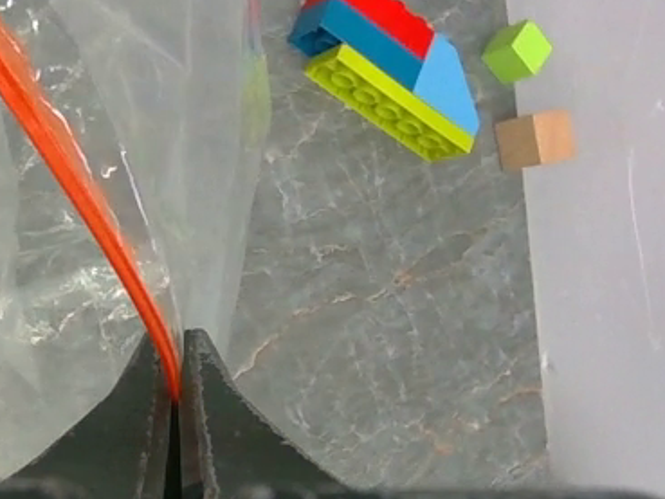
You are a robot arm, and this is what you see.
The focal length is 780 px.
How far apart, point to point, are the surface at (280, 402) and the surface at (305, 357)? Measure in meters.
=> It's about 0.027 m.
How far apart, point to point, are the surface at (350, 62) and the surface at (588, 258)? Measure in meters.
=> It's about 0.211 m.
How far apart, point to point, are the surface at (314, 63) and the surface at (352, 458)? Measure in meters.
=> It's about 0.211 m.
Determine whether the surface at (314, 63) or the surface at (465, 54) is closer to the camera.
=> The surface at (314, 63), by the look of it.
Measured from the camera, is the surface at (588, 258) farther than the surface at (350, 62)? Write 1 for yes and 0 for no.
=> 1
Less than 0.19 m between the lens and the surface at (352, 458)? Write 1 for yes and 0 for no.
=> 0
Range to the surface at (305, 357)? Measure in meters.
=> 0.413 m.
